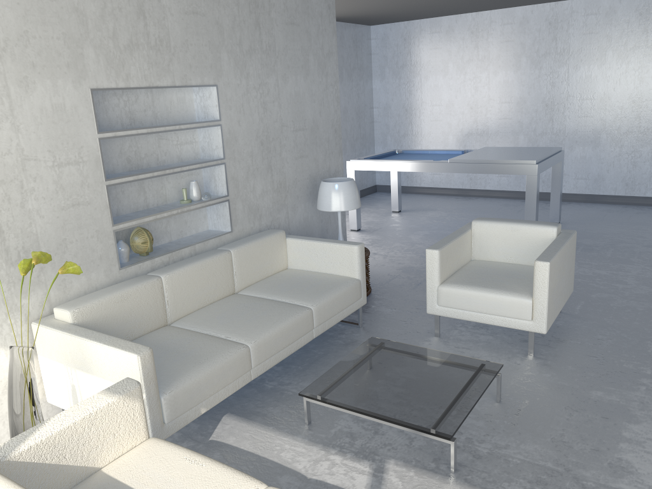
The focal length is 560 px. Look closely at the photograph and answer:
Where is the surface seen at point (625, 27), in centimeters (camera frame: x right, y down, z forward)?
(353, -255, 665)

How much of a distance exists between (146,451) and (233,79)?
255 centimetres

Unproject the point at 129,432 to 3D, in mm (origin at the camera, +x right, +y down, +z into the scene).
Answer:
(-716, 685, 2057)

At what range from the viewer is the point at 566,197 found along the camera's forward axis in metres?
7.48

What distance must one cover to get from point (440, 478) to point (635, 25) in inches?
250

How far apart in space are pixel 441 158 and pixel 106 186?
418cm

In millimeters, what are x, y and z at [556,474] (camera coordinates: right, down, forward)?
(957, 954, 2341)

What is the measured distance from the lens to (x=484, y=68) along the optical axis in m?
7.65

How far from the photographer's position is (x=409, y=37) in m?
8.12

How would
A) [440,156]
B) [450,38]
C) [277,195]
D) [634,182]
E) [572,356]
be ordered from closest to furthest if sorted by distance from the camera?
[572,356], [277,195], [440,156], [634,182], [450,38]

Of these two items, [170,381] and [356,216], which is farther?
[356,216]

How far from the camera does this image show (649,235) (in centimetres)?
572

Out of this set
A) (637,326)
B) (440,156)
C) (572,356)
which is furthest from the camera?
(440,156)

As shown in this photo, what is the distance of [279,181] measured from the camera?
4302 mm

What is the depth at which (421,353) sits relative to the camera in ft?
10.0

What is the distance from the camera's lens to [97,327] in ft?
9.22

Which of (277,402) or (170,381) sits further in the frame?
(277,402)

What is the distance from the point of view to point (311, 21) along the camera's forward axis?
14.6ft

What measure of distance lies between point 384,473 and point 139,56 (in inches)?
98.9

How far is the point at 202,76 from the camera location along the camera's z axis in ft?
11.6

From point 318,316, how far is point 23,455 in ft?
6.22

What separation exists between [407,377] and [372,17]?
5.91 metres

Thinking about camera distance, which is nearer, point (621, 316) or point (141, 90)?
point (141, 90)
